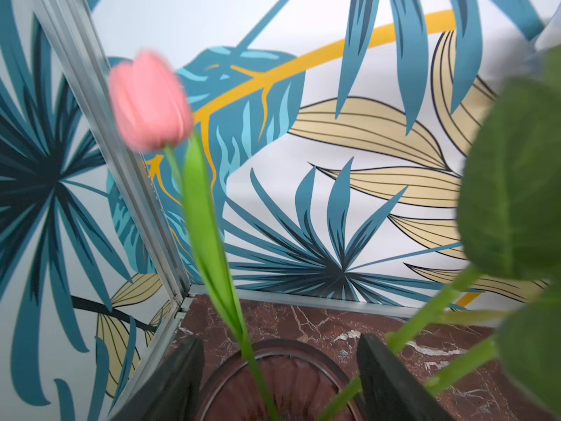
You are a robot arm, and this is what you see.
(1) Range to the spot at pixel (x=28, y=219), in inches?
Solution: 9.3 in
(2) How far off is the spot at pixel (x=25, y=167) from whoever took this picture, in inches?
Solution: 9.1 in
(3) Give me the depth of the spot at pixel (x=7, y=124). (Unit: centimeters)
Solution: 21.6 cm
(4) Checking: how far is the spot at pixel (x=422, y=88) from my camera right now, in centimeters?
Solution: 25.1 cm
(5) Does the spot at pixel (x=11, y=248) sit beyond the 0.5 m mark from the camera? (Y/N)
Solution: N
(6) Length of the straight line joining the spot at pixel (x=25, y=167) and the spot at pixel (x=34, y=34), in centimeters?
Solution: 12.5 cm
